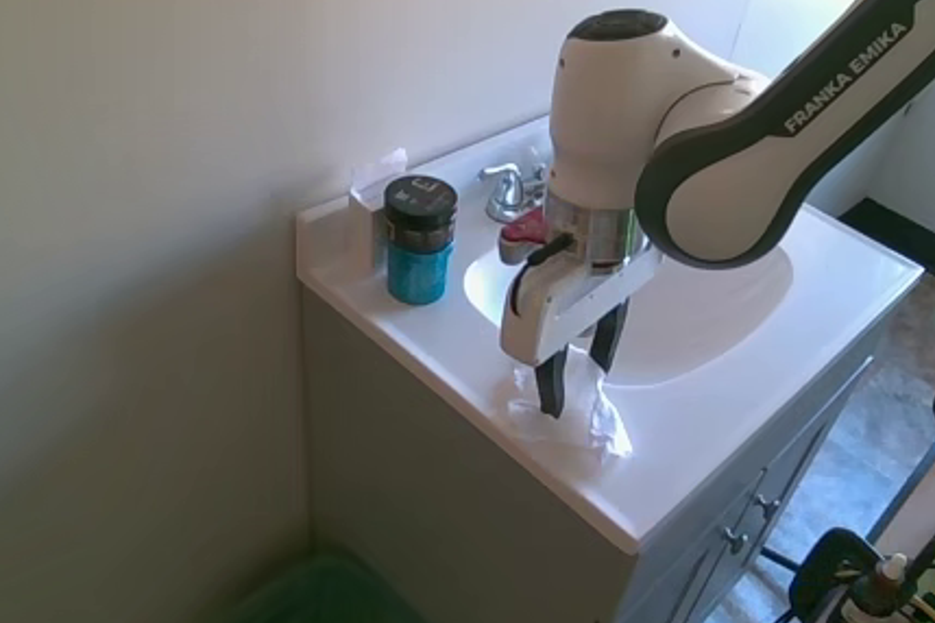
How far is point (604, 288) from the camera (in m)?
0.730
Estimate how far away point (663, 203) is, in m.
0.547
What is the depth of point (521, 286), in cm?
65.2
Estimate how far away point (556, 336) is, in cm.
69.8
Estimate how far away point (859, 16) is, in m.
0.481
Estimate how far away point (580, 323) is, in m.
0.722
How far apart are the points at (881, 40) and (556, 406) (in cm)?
40.7
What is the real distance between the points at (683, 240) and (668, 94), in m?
0.124
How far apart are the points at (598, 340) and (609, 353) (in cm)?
1.6
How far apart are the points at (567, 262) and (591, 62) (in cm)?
15.7
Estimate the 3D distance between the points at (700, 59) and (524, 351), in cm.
25.2
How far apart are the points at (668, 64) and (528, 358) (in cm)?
24.2
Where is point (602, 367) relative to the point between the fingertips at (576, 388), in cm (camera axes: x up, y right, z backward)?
2.0, 2.6, -1.5
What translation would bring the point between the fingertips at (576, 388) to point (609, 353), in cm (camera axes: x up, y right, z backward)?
3.3, 3.1, -0.1
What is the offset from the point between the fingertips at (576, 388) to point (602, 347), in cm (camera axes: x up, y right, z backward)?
3.9, 2.5, -0.2
